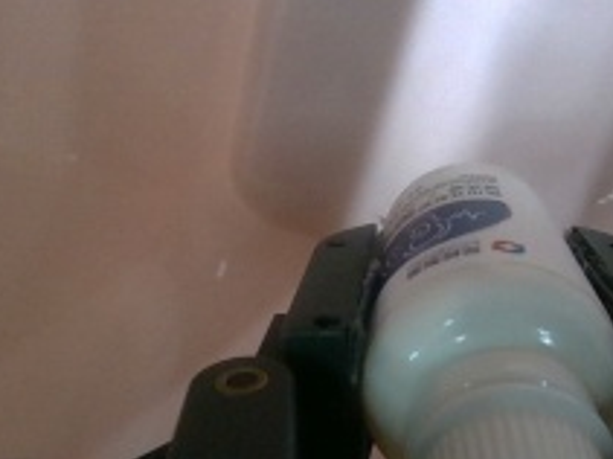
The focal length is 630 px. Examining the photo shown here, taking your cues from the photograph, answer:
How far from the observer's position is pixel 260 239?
18.1 cm

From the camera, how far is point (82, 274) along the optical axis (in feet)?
0.646

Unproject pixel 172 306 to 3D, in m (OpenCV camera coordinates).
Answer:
(-0.039, 0.023, 0.197)

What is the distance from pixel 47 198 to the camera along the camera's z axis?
0.187 metres

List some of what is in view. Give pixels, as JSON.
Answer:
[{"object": "small white bottle", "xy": [492, 341]}]

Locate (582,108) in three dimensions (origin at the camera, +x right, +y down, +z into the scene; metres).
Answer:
(0.068, -0.030, 0.149)

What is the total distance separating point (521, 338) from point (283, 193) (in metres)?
0.112

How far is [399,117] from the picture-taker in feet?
0.521

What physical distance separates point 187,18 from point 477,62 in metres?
0.070

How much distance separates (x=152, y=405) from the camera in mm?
215

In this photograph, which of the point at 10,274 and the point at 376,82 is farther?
the point at 10,274

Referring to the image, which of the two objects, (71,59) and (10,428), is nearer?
(71,59)

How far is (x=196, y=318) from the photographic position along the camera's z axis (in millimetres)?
197

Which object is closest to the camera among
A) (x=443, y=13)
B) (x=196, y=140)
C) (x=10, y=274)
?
(x=443, y=13)

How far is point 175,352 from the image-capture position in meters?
0.204

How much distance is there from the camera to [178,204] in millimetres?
181

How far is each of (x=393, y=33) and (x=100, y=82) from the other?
0.246 feet

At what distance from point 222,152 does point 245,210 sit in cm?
1.7
